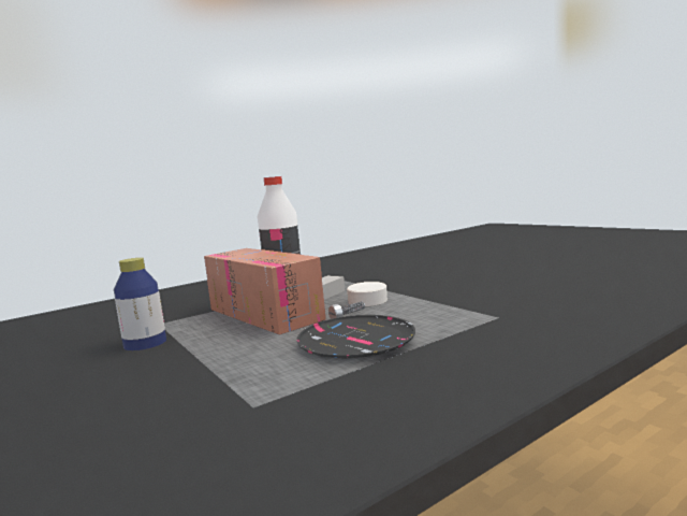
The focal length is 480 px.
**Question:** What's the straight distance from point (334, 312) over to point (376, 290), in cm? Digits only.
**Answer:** 9

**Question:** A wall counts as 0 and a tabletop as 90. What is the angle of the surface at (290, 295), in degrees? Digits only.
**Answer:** 0

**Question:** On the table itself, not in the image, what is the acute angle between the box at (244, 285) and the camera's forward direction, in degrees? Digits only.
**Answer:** 39

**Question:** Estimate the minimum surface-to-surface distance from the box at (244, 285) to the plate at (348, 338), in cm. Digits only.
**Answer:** 3

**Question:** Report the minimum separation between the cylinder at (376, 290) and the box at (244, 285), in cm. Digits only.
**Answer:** 7

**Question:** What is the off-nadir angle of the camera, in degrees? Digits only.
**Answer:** 80

